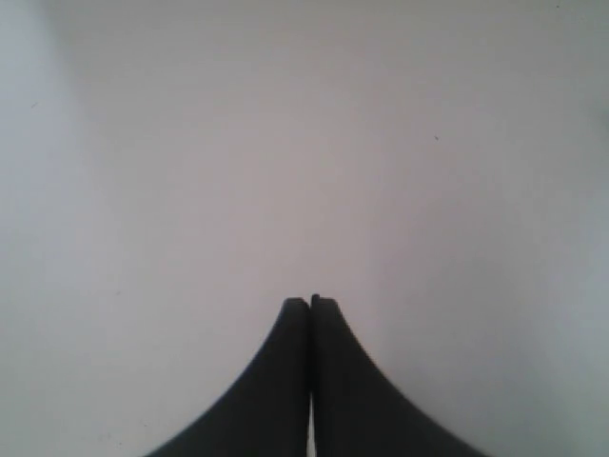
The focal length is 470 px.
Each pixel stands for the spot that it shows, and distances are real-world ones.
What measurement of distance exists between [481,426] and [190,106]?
0.342 meters

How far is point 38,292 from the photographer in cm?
27.0

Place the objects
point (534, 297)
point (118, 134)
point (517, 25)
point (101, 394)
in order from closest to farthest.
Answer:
point (101, 394) → point (534, 297) → point (118, 134) → point (517, 25)

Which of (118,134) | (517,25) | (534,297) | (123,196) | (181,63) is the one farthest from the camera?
(517,25)

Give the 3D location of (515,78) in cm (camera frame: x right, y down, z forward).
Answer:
(21.9, -13.3, 48.7)

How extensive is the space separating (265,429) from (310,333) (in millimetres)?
32

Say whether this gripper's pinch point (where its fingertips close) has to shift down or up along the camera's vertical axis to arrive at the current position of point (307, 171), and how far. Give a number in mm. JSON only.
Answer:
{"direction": "up", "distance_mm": 60}

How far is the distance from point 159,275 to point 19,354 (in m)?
0.079

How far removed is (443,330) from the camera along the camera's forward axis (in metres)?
0.259

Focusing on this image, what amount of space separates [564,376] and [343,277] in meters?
0.125

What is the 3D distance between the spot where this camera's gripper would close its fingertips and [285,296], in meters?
0.155

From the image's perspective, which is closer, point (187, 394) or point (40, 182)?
point (187, 394)

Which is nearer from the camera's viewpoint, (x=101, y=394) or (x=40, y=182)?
(x=101, y=394)

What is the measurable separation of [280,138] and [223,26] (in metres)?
0.244

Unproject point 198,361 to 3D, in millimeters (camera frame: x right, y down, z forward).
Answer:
(-54, 79, 241)

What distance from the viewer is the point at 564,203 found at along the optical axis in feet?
1.126

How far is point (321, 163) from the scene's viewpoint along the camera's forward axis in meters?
0.372

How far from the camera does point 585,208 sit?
33.9 cm

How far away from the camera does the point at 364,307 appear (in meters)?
0.269

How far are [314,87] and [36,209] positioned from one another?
10.57 inches

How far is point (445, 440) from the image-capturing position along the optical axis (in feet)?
0.204

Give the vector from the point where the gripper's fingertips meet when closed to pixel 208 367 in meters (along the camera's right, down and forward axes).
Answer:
(-0.049, 0.049, 0.119)

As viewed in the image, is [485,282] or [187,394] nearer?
[187,394]

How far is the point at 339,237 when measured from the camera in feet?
1.021

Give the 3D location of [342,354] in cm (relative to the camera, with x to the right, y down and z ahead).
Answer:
(0.7, 2.7, 8.7)

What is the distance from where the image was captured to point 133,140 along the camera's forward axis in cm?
38.8

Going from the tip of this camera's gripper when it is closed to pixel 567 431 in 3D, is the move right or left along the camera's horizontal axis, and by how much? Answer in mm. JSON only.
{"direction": "right", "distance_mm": 121}
